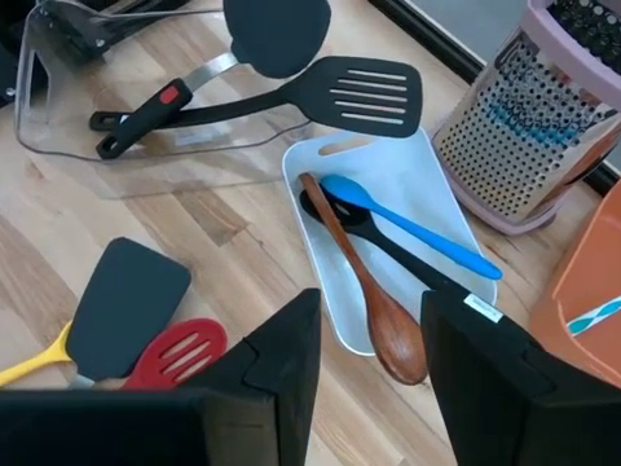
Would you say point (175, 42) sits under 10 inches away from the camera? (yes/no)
No.

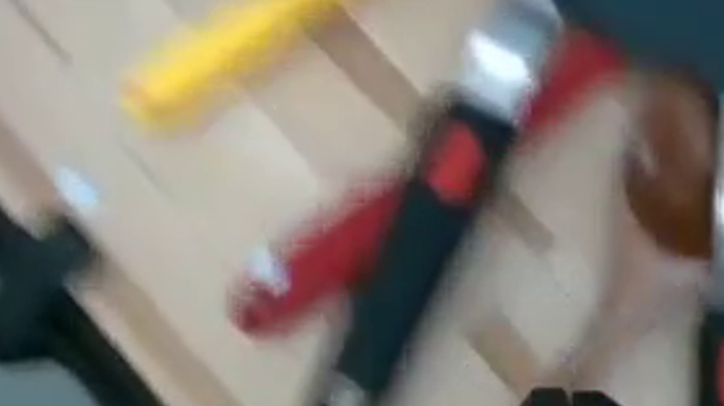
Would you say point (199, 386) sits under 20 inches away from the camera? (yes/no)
Yes.

